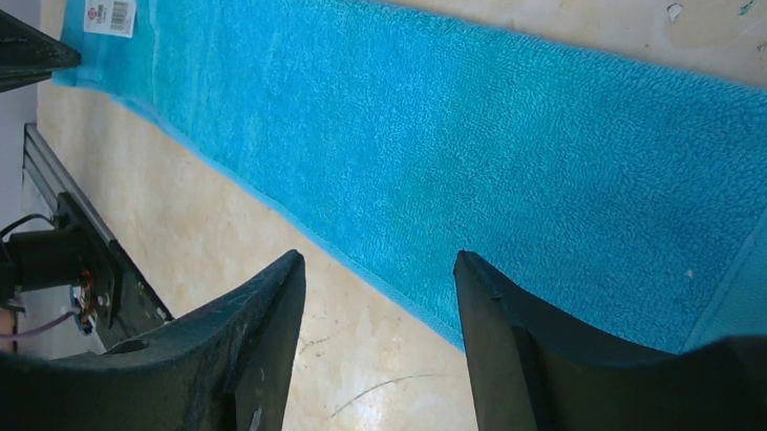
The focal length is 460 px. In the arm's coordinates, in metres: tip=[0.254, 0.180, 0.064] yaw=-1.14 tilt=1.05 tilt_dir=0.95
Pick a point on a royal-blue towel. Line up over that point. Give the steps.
Royal-blue towel: pixel (439, 135)
Going straight down, the gripper lands at: (462, 245)
Gap right in the picture ≈ -0.009 m
Gap up in the picture ≈ 0.046 m
Picture right, in the arm's axes = (cos(yaw), sin(yaw)) = (cos(-1.14), sin(-1.14)) = (0.418, -0.909)
Picture up, in the arm's axes = (-sin(yaw), cos(yaw)) = (0.909, 0.418)
Move = gap right * picture right + gap up * picture up = -0.009 * (0.418, -0.909) + 0.046 * (0.909, 0.418) = (0.038, 0.027) m
Target = tip + move = (0.254, 0.180) + (0.038, 0.027) = (0.292, 0.207) m
Length of the move = sqrt(0.038^2 + 0.027^2) = 0.047 m
Already lined up (within 0.02 m)? 0.047 >= 0.02, so no
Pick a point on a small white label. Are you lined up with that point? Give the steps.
Small white label: pixel (108, 18)
Going straight down, the gripper lands at: (462, 245)
Gap right in the picture ≈ -0.310 m
Gap up in the picture ≈ 0.160 m
Picture right, in the arm's axes = (cos(yaw), sin(yaw)) = (cos(-1.14), sin(-1.14)) = (0.418, -0.909)
Picture up, in the arm's axes = (-sin(yaw), cos(yaw)) = (0.909, 0.418)
Move = gap right * picture right + gap up * picture up = -0.310 * (0.418, -0.909) + 0.160 * (0.909, 0.418) = (0.016, 0.349) m
Target = tip + move = (0.254, 0.180) + (0.016, 0.349) = (0.270, 0.529) m
Length of the move = sqrt(0.016^2 + 0.349^2) = 0.349 m
Lined up (within 0.02 m)? 0.349 >= 0.02, so no
